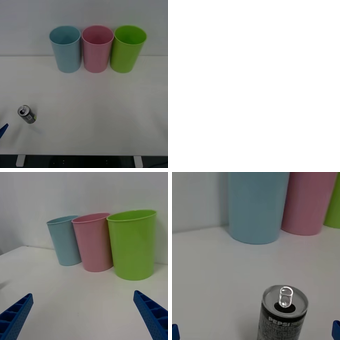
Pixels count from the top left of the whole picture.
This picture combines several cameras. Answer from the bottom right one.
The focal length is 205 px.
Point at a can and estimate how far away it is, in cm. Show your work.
Position in the image: (282, 326)
Edge pixels: (259, 323), (300, 331)
Span in the image = √((300 − 259)² + (331 − 323)²) = 42 px
Actual span ≈ 4.8 cm
Depth = focal length × actual span ÷ span in the image = 205 × 4.8 ÷ 42 = 23.4 cm
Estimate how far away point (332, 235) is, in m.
0.652
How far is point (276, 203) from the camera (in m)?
0.506
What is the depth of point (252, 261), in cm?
49.1
